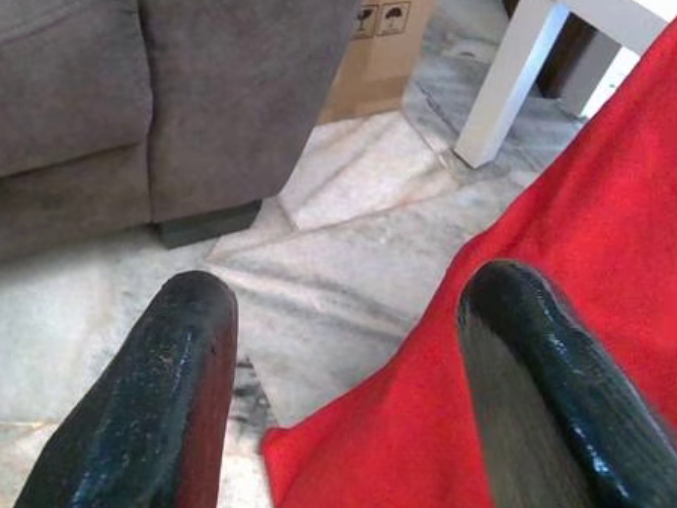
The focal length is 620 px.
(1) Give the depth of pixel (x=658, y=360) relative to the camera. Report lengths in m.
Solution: 0.358
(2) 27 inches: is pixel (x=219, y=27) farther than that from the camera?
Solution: no
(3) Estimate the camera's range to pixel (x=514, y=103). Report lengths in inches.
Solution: 36.1
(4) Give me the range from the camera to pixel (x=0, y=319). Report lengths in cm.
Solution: 70.1
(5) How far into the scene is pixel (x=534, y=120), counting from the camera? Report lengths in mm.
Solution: 1114
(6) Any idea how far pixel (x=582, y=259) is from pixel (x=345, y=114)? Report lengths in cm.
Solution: 67.5
